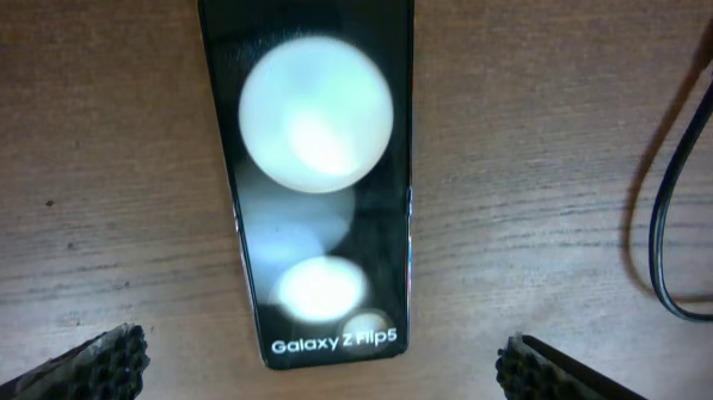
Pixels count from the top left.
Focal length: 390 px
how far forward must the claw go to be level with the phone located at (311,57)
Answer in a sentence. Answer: The along-axis distance from the fingertips to the phone works out to 0.073 meters.
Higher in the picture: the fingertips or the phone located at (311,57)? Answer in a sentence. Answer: In the picture, the phone located at (311,57) appears higher than the fingertips.
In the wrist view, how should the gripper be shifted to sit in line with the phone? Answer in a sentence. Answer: For a straight-on approach to the phone, shift the end effector 0.006 meters to the left and 0.062 meters up.
